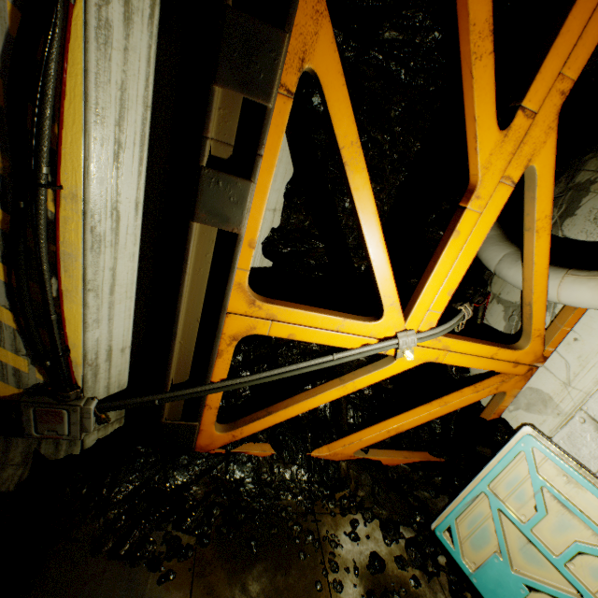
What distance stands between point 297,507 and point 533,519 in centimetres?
276

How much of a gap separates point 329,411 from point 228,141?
426 centimetres

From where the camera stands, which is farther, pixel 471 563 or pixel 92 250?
pixel 471 563

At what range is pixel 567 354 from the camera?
4.19 m

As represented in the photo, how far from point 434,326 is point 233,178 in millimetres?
2893

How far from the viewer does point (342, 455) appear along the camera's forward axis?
4668 mm

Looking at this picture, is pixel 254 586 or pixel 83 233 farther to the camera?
pixel 254 586

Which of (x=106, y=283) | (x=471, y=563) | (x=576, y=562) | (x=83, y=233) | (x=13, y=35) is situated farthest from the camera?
(x=471, y=563)

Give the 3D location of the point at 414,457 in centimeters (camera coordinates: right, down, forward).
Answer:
(196, 269, 509)

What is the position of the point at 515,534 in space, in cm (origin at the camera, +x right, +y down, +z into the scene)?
(256, 280, 354)

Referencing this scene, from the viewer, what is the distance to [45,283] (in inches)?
103

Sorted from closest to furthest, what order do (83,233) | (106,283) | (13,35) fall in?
(13,35)
(83,233)
(106,283)

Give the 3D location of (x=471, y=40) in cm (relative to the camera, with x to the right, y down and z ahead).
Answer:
(138, -207, 239)

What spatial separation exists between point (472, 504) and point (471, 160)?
4.18m

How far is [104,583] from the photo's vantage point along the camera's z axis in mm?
2863

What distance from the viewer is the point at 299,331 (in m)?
3.43

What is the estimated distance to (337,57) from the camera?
230cm

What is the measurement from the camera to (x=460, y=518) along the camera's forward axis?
3945 mm

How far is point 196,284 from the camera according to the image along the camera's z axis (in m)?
3.09

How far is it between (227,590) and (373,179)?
17.2 feet

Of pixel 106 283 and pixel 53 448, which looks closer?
pixel 106 283

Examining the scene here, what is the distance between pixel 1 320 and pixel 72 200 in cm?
141

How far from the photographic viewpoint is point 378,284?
10.9 ft
